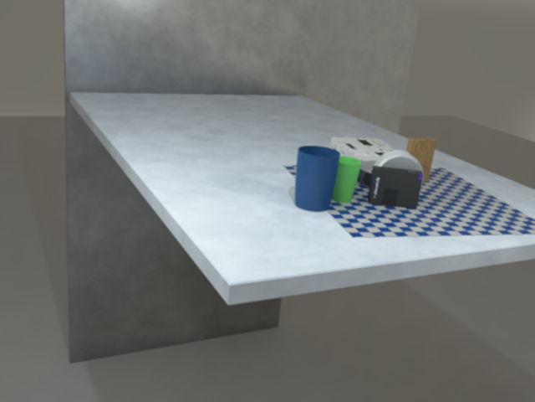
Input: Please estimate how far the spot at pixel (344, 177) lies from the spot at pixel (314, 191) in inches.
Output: Approximately 2.9 inches.
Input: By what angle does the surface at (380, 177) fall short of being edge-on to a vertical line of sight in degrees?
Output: Approximately 0°.
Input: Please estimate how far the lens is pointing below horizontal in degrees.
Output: Approximately 19°.
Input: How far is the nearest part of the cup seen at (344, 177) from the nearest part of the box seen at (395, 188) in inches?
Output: Approximately 0.9 inches.
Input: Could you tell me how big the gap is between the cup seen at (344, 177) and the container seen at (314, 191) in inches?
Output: Approximately 0.4 inches.
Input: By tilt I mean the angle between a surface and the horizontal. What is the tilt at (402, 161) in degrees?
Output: Approximately 88°.
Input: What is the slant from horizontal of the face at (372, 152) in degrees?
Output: Approximately 2°.
